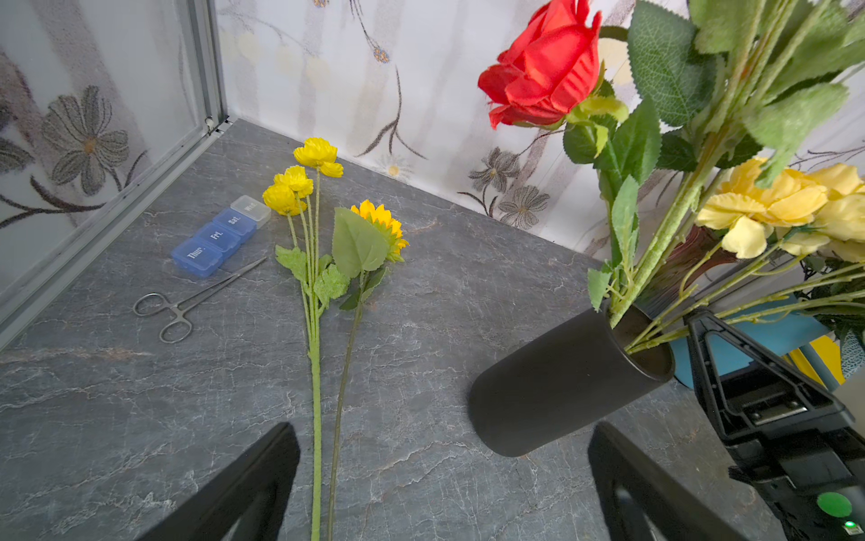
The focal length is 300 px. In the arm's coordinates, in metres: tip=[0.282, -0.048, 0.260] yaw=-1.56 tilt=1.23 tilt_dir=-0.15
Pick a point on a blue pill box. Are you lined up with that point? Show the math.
Blue pill box: at (220, 236)
Where the gripper would land, going straight down: (324, 513)
Gap right in the picture ≈ -0.178 m
Gap up in the picture ≈ 0.231 m
Picture right, in the arm's axes = (cos(yaw), sin(yaw)) = (cos(-1.56), sin(-1.56)) = (0.011, -1.000)
Picture up, in the arm's axes = (-sin(yaw), cos(yaw)) = (1.000, 0.011)
Move = gap right × picture right + gap up × picture up = -0.178 × (0.011, -1.000) + 0.231 × (1.000, 0.011) = (0.229, 0.181) m
New position = tip + move = (0.282, -0.048) + (0.229, 0.181) = (0.511, 0.133) m
Length of the move = √(0.229² + 0.181²) = 0.292 m
Lined up (within 0.02 m)? 0.292 ≥ 0.02, so no
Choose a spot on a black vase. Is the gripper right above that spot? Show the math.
Black vase: at (561, 379)
Where the gripper would land, going straight down: (324, 513)
Gap right in the picture ≈ 0.153 m
Gap up in the picture ≈ 0.078 m
Picture right, in the arm's axes = (cos(yaw), sin(yaw)) = (cos(-1.56), sin(-1.56)) = (0.011, -1.000)
Picture up, in the arm's axes = (-sin(yaw), cos(yaw)) = (1.000, 0.011)
Move = gap right × picture right + gap up × picture up = 0.153 × (0.011, -1.000) + 0.078 × (1.000, 0.011) = (0.080, -0.152) m
New position = tip + move = (0.282, -0.048) + (0.080, -0.152) = (0.362, -0.200) m
Length of the move = √(0.080² + (-0.152)²) = 0.172 m
Lined up (within 0.02 m)? 0.172 ≥ 0.02, so no
